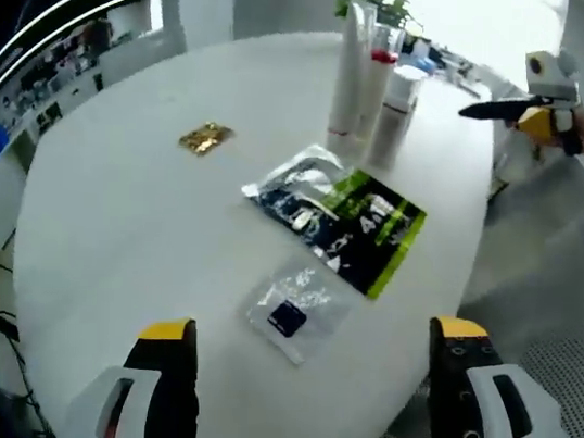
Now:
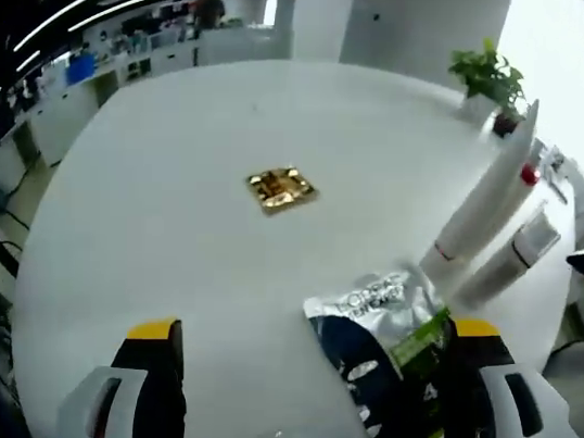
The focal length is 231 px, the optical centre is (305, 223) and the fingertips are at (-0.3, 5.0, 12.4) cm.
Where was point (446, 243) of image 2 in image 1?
[335, 123]
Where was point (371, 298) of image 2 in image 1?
[292, 175]
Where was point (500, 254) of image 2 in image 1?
[381, 116]
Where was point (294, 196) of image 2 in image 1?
[217, 138]
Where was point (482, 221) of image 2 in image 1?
[353, 96]
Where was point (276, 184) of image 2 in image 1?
[201, 136]
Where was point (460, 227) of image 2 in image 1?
[339, 106]
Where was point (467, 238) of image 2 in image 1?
[349, 114]
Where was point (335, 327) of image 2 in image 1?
[271, 197]
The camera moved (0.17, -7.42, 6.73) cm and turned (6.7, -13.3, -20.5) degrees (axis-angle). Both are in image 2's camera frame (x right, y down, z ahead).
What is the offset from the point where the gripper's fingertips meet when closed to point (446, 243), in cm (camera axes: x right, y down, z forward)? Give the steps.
Match in image 1: (335, 123)
Lens distortion: too large to triangulate
Depth by eye ≈ 16.8 cm
Right of the camera ≈ 12.0 cm
Down from the camera ≈ 1.7 cm
From the fingertips = (right, down, depth) − fingertips = (12.0, 1.7, 16.8) − (-0.3, 5.0, 12.4) = (12.3, -3.3, 4.4) cm
Between the fingers? no
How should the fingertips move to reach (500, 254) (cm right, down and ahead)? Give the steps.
Match in image 1: (381, 116)
Lens distortion: too large to triangulate
Depth by eye ≈ 13.6 cm
Right of the camera ≈ 16.0 cm
Down from the camera ≈ 2.6 cm
From the fingertips = (right, down, depth) − fingertips = (16.0, 2.6, 13.6) − (-0.3, 5.0, 12.4) = (16.3, -2.4, 1.2) cm
Between the fingers? no
